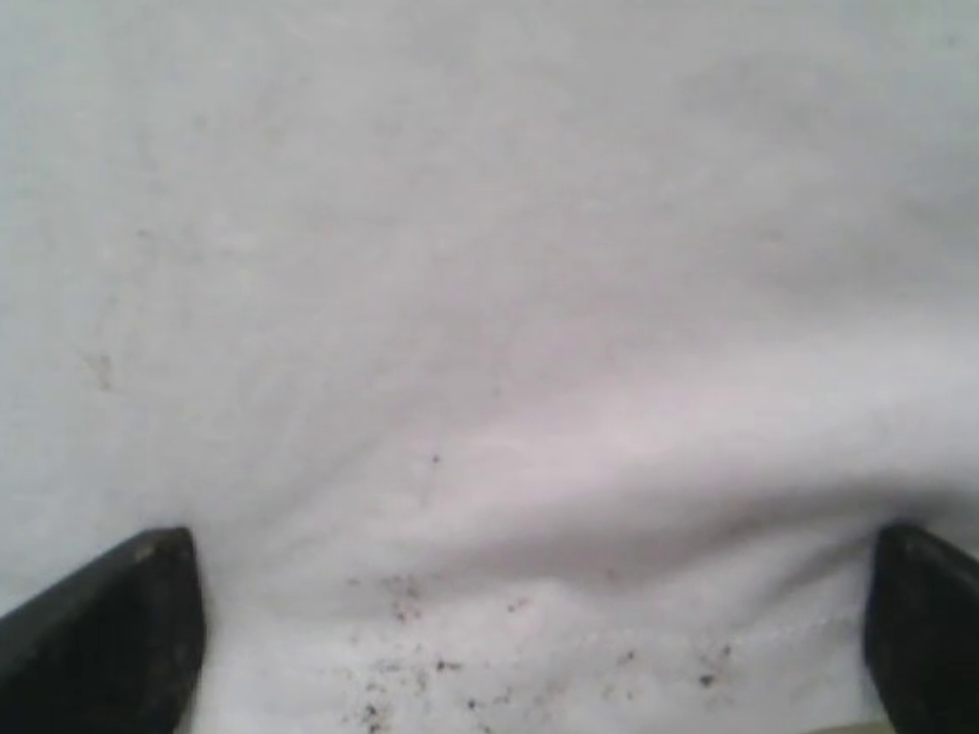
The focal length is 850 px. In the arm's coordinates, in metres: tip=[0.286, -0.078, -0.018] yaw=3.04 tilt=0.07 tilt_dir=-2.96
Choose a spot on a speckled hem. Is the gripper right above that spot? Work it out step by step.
Speckled hem: at (535, 664)
Where the gripper would land: (542, 591)
Offset right in the picture ≈ -0.001 m
Offset up in the picture ≈ -0.008 m
Picture right, in the arm's axes = (cos(yaw), sin(yaw)) = (cos(3.04), sin(3.04)) = (-0.995, 0.101)
Picture up, in the arm's axes = (-sin(yaw), cos(yaw)) = (-0.101, -0.995)
Move = offset right · picture right + offset up · picture up = -0.001 · (-0.995, 0.101) + (-0.008) · (-0.101, -0.995) = (0.002, 0.008) m
New position = tip + move = (0.286, -0.078) + (0.002, 0.008) = (0.288, -0.070) m
Length of the move = √(0.002² + 0.008²) = 0.008 m
Lined up (within 0.02 m)? 0.008 < 0.02, so yes
